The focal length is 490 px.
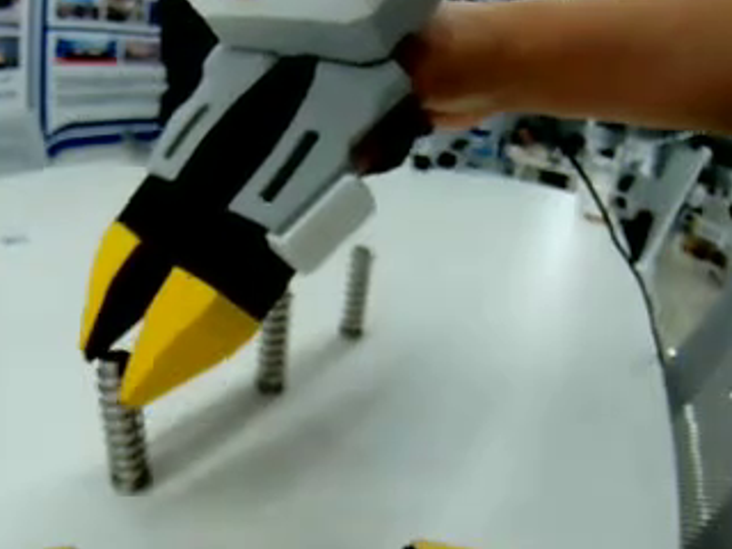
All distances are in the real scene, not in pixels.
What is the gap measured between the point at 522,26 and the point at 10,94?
229.4 centimetres

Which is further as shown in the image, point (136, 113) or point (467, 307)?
point (136, 113)

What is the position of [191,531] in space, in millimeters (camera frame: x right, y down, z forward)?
(-58, 91, 145)

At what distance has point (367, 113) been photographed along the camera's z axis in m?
0.135

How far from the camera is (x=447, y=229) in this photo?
0.675 meters

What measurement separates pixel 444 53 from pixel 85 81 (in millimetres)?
2451

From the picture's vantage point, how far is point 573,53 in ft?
0.580

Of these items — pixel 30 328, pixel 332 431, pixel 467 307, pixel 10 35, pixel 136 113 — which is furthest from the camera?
pixel 136 113

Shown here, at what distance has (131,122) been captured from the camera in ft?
7.512

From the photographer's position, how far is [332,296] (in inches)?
14.81

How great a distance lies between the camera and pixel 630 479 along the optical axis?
0.211 metres

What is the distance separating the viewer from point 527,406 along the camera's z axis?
265mm

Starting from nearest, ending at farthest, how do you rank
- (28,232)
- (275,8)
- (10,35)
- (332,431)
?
(275,8) → (332,431) → (28,232) → (10,35)

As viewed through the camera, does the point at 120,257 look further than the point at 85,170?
No

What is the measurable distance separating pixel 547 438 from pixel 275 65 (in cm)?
21.8

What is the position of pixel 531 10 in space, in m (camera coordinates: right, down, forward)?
(0.077, -0.110, 0.176)

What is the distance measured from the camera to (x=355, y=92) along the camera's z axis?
13.8cm

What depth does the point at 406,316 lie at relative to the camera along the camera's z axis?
0.359 meters

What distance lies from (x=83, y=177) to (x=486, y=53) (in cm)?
88.0

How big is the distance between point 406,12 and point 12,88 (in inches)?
90.49

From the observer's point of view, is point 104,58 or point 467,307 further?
point 104,58

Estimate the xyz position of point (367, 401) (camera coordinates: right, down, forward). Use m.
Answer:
(0.002, 0.065, 0.245)

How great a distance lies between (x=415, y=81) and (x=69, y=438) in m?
0.200
